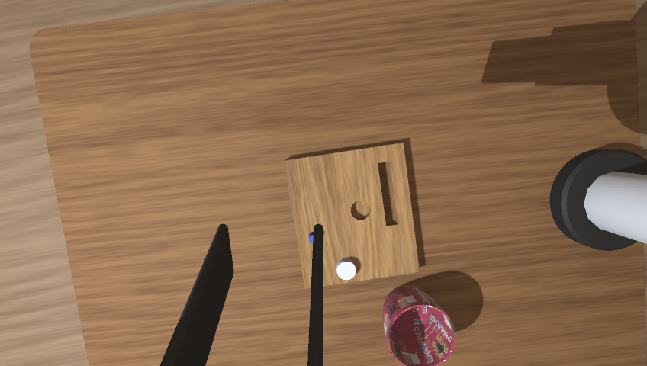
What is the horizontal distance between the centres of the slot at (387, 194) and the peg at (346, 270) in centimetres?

7.6

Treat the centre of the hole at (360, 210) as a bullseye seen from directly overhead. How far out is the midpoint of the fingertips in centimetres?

5.8

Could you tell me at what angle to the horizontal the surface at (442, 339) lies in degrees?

87

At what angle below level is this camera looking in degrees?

84

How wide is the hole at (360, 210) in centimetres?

1.8

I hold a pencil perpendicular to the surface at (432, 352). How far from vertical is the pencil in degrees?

88

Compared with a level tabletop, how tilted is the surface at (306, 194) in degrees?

0

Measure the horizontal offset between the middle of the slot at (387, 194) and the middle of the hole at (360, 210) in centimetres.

2.8

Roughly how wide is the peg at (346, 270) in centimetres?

1.7

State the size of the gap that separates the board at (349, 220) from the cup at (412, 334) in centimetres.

1.3

